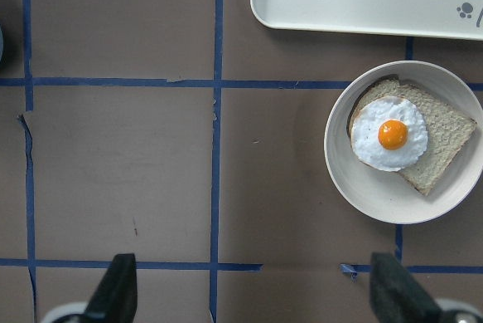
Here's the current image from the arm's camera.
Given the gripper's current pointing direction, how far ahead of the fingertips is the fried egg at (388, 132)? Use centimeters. 29.9cm
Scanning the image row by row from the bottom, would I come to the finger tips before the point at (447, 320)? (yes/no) no
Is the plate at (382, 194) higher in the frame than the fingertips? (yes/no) yes
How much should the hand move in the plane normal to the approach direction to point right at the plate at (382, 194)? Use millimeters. right 192mm and down 68mm
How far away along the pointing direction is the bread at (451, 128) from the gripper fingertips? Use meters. 0.311m
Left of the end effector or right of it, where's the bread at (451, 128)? right
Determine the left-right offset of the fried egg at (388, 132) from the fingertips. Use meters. right 0.184m
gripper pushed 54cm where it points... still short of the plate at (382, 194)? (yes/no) no
